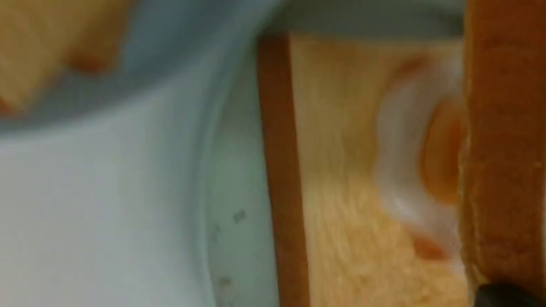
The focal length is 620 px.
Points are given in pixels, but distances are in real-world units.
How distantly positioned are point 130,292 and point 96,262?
1.4cm

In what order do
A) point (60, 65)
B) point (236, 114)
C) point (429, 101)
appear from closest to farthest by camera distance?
point (60, 65)
point (236, 114)
point (429, 101)

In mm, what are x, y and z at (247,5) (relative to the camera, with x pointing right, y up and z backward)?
(-8, 44, -185)

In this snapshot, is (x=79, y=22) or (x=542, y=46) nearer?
(x=542, y=46)

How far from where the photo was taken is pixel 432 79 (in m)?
0.219

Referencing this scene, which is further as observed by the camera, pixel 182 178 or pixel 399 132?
pixel 399 132

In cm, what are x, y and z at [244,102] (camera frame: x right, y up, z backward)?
(-0.9, 1.6, -19.4)

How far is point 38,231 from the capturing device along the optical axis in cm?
16.0

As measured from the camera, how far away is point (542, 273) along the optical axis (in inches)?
4.09

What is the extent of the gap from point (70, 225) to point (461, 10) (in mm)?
180

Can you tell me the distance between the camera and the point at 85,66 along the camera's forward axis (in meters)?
0.150

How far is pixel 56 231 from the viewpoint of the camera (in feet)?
0.533

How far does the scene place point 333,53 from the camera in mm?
195

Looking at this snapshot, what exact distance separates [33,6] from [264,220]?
3.80 inches

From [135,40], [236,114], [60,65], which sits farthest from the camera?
[236,114]

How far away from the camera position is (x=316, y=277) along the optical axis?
0.189m

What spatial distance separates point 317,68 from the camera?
191 mm

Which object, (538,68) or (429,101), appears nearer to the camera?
(538,68)

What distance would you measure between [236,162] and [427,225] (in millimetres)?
76

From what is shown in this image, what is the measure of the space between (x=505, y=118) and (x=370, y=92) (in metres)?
0.102

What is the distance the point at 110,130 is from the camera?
17.3 cm

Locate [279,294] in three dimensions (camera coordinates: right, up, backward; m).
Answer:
(0.002, -0.046, -0.198)

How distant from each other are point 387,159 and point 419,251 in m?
0.037
